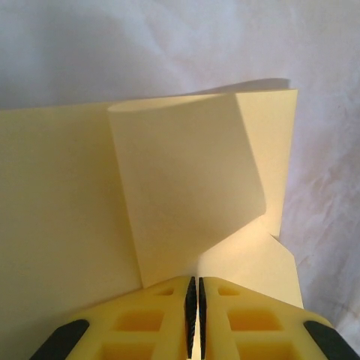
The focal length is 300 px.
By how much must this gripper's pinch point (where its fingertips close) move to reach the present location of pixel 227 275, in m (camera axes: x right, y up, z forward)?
(0.012, 0.002, 0.009)

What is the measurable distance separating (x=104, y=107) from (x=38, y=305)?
4.5cm

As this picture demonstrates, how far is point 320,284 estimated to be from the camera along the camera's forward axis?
16.1 centimetres

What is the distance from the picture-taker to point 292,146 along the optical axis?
0.354 ft

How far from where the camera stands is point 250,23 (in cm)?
8.0

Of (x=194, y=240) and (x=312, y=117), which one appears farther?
(x=312, y=117)

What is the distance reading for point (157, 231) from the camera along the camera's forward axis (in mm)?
78

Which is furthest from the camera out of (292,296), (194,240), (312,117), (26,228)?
(292,296)

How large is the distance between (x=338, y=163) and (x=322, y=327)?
0.095m

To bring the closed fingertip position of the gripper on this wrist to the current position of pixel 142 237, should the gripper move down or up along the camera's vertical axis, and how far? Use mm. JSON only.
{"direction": "up", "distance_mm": 20}

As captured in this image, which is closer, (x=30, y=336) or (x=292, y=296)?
(x=30, y=336)

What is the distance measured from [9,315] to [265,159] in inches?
3.22

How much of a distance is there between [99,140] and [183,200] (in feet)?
0.095

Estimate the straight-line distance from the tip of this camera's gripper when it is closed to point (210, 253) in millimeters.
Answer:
12

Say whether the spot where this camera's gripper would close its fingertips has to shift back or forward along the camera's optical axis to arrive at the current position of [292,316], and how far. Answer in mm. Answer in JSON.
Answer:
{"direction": "back", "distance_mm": 29}

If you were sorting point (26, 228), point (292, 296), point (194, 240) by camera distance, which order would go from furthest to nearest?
point (292, 296), point (194, 240), point (26, 228)

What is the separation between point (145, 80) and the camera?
66mm

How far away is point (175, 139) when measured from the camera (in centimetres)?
7.4

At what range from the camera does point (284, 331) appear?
0.059 meters

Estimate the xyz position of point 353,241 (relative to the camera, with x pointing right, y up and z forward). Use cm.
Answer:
(10.7, -3.8, 17.5)

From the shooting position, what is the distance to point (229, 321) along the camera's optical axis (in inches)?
2.59

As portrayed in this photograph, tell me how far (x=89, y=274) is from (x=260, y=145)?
6.3cm

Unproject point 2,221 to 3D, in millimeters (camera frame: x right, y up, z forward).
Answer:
(-33, -8, 56)

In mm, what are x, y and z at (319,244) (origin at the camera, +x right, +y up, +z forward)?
(70, -33, 145)

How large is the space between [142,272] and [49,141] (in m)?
0.042

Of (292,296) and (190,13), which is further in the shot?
(292,296)

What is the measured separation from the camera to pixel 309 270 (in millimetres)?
147
